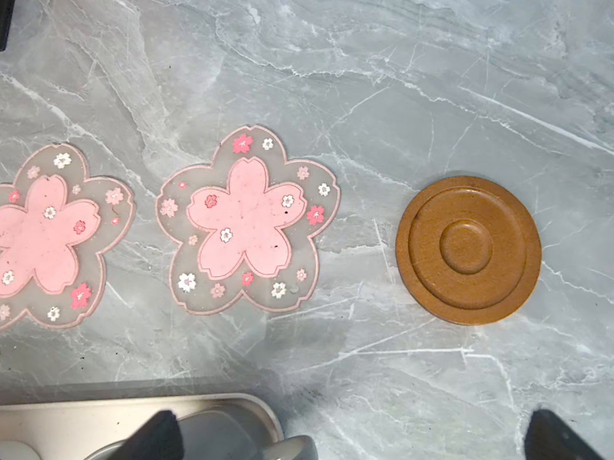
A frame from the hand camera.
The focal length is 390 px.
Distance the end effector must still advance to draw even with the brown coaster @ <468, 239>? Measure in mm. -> ~201 millimetres.
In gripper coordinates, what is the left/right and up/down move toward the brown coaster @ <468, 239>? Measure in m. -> 0.09 metres right; 0.07 metres down.
